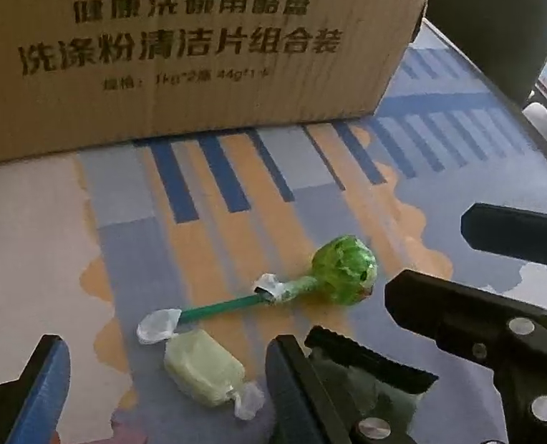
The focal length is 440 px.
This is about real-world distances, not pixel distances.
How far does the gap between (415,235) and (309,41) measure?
0.10 meters

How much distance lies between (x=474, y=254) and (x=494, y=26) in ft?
1.85

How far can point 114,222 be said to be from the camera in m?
0.17

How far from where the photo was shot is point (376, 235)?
0.20 meters

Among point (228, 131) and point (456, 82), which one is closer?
point (228, 131)

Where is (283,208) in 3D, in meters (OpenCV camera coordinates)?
(0.004, -0.006, 0.195)

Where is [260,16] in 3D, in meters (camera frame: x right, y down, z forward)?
(-0.002, -0.080, 0.160)

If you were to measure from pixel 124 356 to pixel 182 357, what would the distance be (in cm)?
2.1

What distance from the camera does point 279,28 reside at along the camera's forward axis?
16.8cm

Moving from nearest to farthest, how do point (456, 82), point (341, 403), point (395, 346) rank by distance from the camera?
point (341, 403) → point (395, 346) → point (456, 82)

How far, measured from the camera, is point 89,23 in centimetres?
13.3

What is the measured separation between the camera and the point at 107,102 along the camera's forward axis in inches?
6.55

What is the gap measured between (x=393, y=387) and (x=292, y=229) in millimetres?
78

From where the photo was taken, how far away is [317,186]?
20.8 cm

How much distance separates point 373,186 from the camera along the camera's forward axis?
0.22 meters

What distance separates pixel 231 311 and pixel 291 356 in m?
0.06

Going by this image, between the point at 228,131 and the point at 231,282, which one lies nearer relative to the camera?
the point at 231,282

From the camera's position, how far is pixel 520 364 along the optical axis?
8.4 centimetres

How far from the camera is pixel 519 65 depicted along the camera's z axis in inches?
22.85

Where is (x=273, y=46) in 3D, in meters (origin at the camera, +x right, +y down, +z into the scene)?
(0.003, -0.073, 0.175)

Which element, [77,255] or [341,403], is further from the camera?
[77,255]

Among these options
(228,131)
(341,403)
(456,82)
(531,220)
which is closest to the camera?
(341,403)

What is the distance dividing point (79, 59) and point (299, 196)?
0.11 meters
